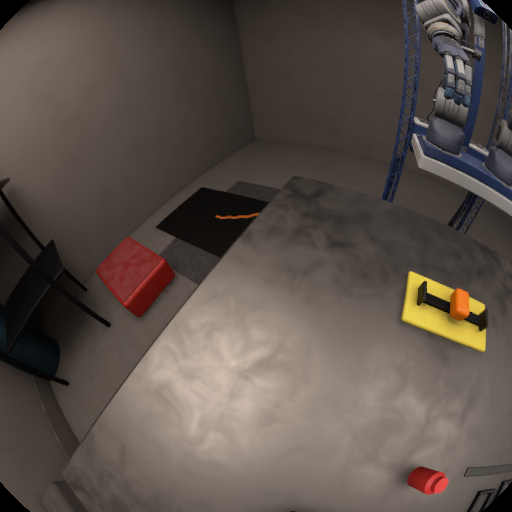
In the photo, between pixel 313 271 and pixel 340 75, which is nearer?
pixel 313 271

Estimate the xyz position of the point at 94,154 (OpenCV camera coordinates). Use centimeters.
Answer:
(-133.0, -83.6, 117.9)

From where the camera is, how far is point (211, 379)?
0.262m

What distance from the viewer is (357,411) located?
20.2cm

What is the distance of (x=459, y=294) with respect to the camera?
224 mm

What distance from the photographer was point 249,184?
204.4 cm

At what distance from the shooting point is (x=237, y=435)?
20.5 centimetres

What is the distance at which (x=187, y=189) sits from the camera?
2.184 metres

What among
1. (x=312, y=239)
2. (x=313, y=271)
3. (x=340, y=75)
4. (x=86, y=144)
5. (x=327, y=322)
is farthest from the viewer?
(x=340, y=75)

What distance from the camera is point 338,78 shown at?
1653mm

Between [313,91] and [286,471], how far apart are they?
9.979ft

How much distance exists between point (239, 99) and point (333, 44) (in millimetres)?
1497

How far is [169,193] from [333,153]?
2131 mm

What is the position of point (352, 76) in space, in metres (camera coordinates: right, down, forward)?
(1.115, -2.074, 1.544)

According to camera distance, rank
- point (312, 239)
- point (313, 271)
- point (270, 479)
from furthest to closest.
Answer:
1. point (312, 239)
2. point (313, 271)
3. point (270, 479)

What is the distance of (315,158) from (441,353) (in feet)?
8.378

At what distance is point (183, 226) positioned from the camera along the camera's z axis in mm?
1715

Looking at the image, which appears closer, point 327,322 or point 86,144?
point 327,322

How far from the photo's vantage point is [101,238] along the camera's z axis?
1524mm

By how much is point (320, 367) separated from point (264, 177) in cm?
211.0

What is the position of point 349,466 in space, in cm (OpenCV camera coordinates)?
(12.5, 28.1, 14.9)

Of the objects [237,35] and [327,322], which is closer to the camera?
[327,322]

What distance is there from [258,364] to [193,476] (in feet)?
0.693
